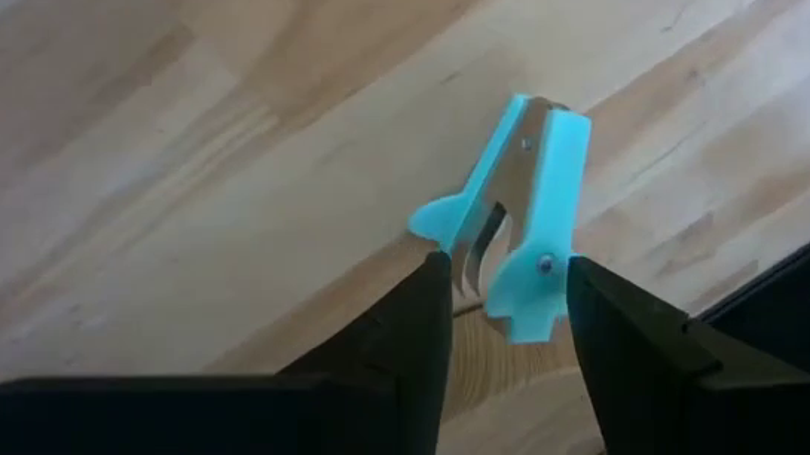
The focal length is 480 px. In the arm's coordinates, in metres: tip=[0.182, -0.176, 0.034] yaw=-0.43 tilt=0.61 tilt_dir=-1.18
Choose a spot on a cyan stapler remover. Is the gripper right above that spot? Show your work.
Cyan stapler remover: pixel (512, 223)
Spot straight below the gripper: (512, 275)
Error right in the picture ≈ 0.003 m
Error up in the picture ≈ 0.011 m
Picture right, in the arm's axes = (cos(yaw), sin(yaw)) = (cos(-0.43), sin(-0.43)) = (0.909, -0.417)
Picture up, in the arm's axes = (-sin(yaw), cos(yaw)) = (0.417, 0.909)
Move = error right · picture right + error up · picture up = 0.003 · (0.909, -0.417) + 0.011 · (0.417, 0.909) = (0.007, 0.009) m
Target = tip + move = (0.182, -0.176) + (0.007, 0.009) = (0.189, -0.167) m
Length of the move = √(0.007² + 0.009²) = 0.011 m
Lined up (within 0.02 m)? 0.011 < 0.02, so yes
